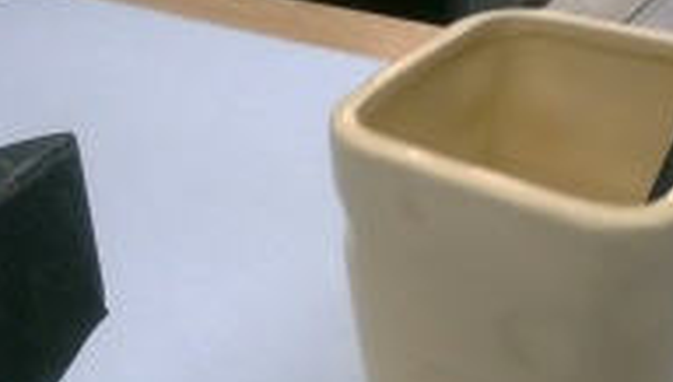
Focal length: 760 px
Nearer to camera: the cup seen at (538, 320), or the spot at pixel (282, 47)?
The cup seen at (538, 320), by the look of it.
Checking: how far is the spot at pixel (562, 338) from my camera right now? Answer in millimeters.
Around 146 mm.
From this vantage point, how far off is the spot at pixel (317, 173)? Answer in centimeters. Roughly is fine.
36 cm from the camera.
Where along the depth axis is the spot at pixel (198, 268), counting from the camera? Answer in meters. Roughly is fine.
0.31 m, roughly.
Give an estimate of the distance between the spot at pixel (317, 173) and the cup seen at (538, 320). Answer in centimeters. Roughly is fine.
That's roughly 22 cm.
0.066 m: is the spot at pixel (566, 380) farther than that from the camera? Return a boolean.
true
